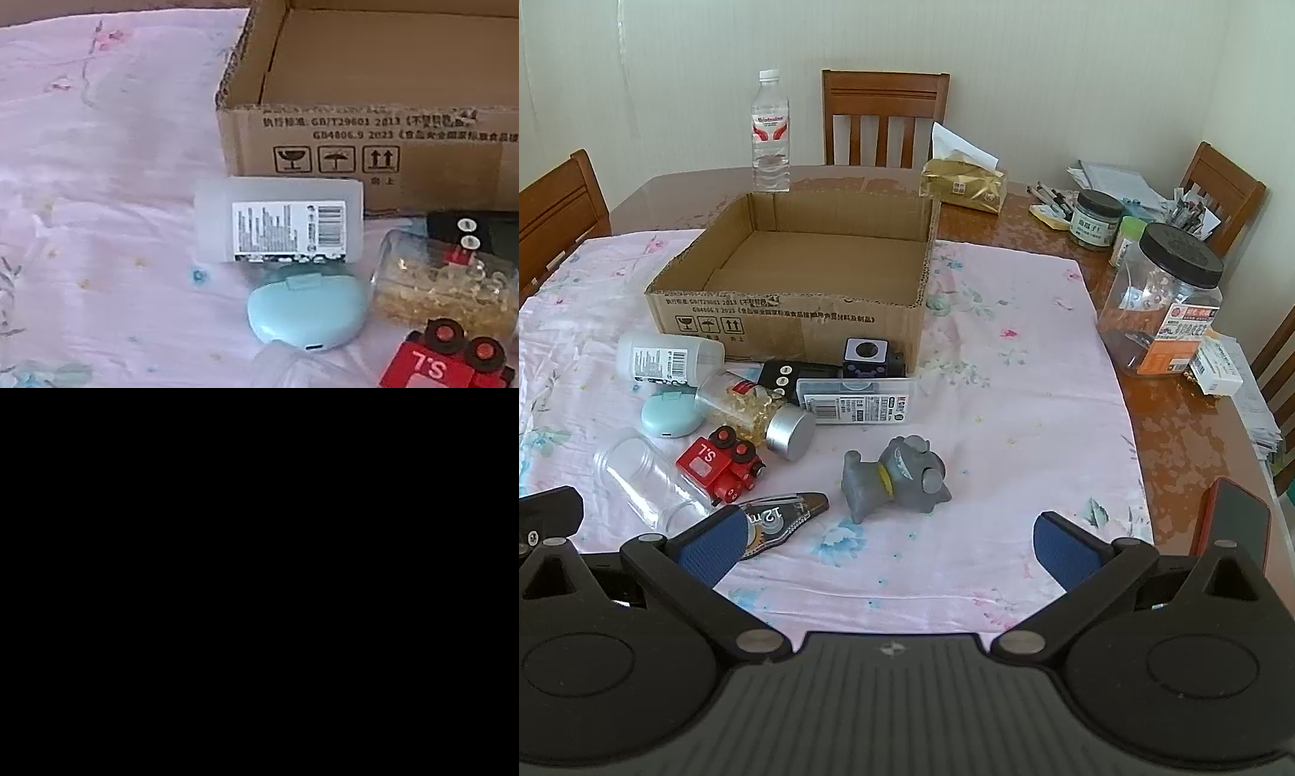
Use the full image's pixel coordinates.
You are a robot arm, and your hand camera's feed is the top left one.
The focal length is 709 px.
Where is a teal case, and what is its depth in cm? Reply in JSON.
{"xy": [305, 309], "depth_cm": 34.0}
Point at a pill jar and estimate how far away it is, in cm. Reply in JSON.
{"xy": [466, 286], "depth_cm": 32.5}
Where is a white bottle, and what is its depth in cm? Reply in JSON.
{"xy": [279, 221], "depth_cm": 33.5}
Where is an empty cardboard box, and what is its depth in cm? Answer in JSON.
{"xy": [443, 148], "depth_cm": 37.2}
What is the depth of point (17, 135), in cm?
46.3
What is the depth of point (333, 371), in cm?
31.0
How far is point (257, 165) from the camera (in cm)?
38.3
